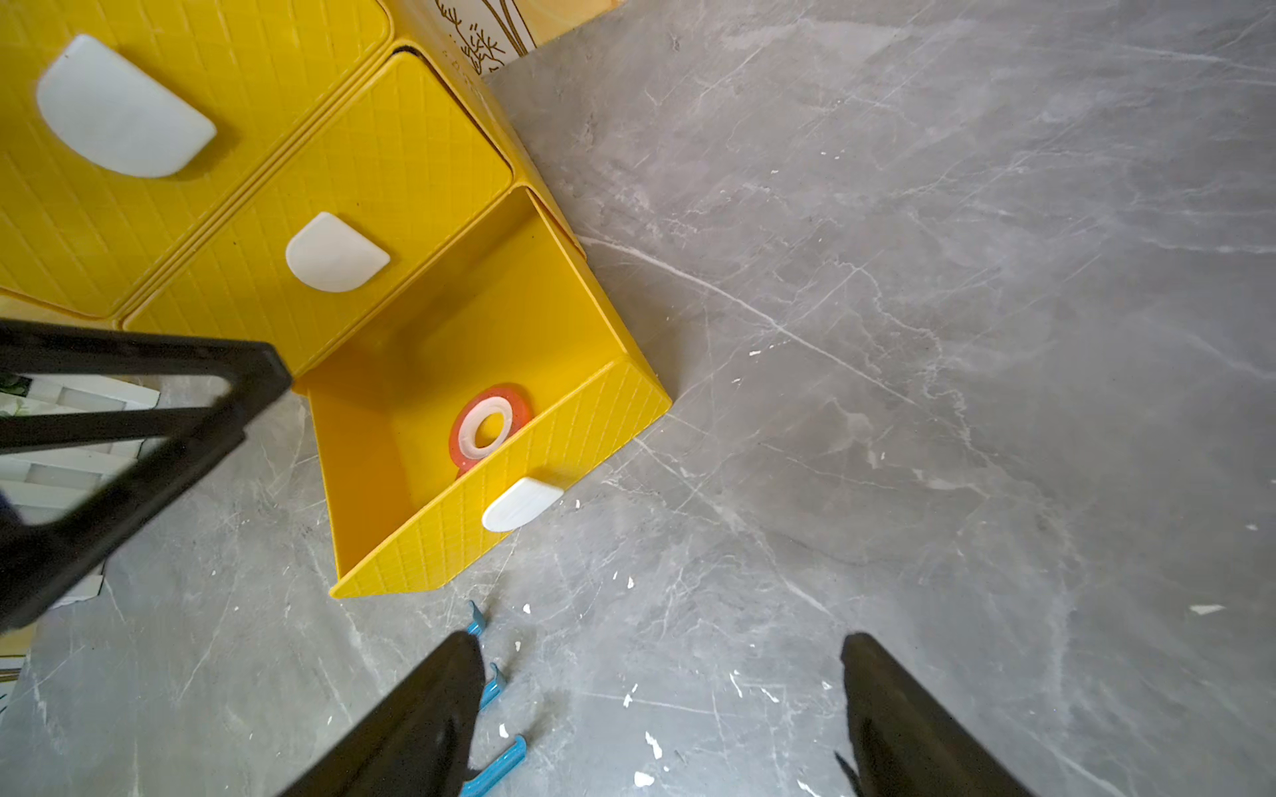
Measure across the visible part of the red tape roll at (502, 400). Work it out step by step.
Physical size ~ 5.7 cm
Edges: (450, 453), (522, 391)
Apparent size = sqrt((522 - 450)**2 + (453 - 391)**2) = 95 px
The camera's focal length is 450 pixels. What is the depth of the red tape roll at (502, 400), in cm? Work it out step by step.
Depth = focal length * physical size / apparent size = 450 * 5.7 / 95 = 27.0 cm
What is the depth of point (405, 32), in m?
0.182
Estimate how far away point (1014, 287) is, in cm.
20.8
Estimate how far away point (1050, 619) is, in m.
0.169
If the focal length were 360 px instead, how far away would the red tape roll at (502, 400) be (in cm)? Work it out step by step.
Depth = focal length * physical size / apparent size = 360 * 5.7 / 95 = 21.6 cm
